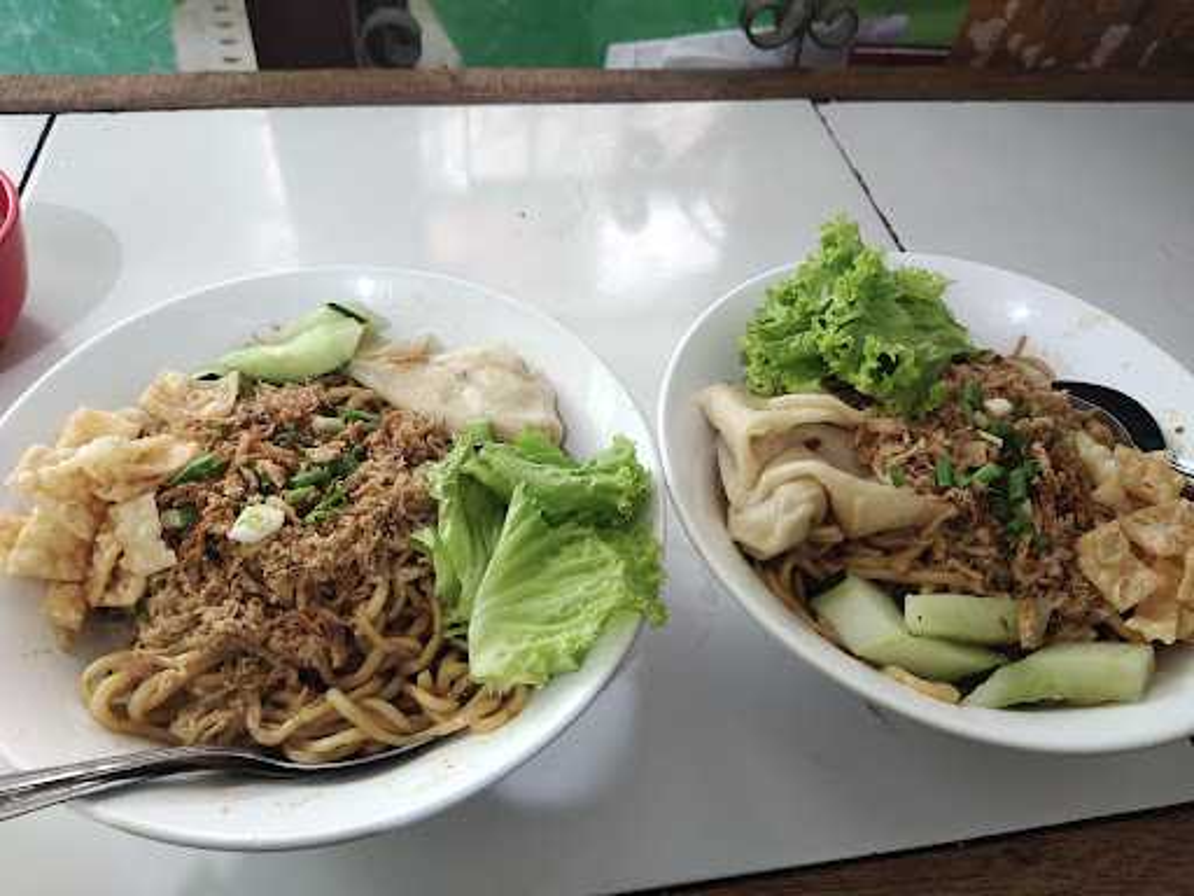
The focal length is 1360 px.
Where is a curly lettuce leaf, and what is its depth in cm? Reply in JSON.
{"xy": [854, 327], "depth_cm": 45.7}
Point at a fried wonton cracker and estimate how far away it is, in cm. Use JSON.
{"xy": [1160, 605], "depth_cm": 41.3}
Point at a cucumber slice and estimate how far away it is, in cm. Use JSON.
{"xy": [892, 635], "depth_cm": 40.3}
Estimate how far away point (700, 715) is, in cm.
43.3
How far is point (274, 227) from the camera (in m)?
0.61
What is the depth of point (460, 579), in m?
0.40
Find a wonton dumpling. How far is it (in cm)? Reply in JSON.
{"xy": [462, 388], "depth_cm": 44.6}
